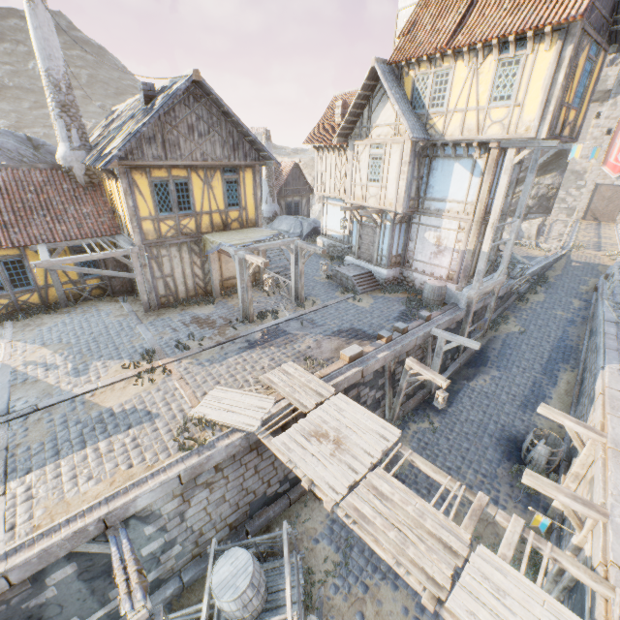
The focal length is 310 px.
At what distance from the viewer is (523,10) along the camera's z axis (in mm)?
10039

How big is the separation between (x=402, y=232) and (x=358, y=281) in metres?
3.36

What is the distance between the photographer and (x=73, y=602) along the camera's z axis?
6.13 m

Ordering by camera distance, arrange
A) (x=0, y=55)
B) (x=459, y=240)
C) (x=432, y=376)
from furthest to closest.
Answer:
(x=0, y=55), (x=459, y=240), (x=432, y=376)

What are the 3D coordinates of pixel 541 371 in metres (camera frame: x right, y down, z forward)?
(10.91, 2.90, 14.63)

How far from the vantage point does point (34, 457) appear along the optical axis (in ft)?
23.3

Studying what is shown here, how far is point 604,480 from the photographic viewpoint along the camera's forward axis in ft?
22.3

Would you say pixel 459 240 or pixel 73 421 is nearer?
pixel 73 421

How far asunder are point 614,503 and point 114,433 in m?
11.1

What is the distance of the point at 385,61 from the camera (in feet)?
43.7

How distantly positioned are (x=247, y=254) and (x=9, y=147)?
1770 centimetres

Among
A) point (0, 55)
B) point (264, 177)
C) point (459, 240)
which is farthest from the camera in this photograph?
point (0, 55)

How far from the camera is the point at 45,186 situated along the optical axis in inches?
530

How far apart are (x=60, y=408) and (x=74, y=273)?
315 inches

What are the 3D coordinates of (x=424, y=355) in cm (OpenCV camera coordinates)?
(491, 193, 1327)

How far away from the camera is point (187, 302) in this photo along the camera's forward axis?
1466 centimetres

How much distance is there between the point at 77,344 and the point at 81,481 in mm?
6452

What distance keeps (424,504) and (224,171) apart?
13858mm

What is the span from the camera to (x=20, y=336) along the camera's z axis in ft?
38.5

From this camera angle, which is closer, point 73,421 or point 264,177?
point 73,421

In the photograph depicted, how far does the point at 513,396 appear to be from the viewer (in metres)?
13.6

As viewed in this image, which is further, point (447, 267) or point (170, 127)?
point (447, 267)

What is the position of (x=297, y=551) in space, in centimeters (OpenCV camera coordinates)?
(-29, 578, 741)
